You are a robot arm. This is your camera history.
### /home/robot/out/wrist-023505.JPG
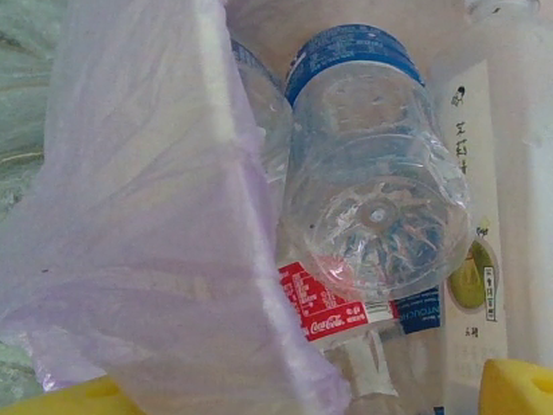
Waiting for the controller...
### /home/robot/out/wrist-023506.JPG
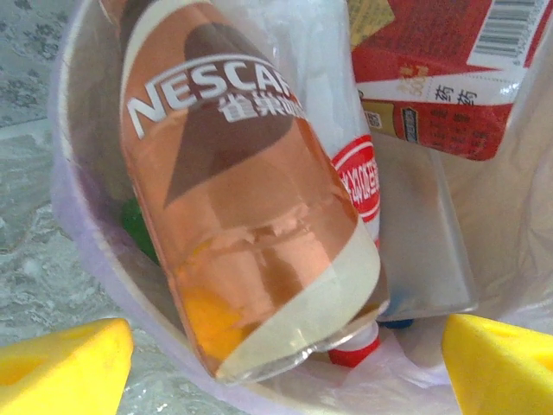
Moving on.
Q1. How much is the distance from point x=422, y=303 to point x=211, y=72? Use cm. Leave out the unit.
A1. 15.5

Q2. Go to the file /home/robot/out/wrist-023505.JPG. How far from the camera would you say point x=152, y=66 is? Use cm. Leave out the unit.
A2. 6.7

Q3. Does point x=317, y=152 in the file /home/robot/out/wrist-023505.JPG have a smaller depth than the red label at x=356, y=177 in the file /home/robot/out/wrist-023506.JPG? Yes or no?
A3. No

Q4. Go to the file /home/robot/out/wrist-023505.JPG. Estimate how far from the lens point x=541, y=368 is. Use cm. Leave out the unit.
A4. 8.2

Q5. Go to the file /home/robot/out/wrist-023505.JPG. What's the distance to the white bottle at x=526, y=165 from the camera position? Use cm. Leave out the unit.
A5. 18.8

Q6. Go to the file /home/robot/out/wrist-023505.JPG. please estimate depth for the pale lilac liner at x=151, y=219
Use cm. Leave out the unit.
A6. 6.5

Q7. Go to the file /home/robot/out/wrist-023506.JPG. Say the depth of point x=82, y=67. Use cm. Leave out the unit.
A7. 13.1

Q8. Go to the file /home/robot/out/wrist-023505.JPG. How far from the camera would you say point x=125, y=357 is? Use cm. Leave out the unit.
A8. 6.9

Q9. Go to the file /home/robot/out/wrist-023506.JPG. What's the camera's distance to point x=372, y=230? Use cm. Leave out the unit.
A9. 15.0

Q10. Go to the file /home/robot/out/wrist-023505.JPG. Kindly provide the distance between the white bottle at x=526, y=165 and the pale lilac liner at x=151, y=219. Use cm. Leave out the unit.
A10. 16.4

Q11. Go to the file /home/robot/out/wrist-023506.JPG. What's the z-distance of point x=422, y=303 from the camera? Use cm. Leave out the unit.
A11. 17.8

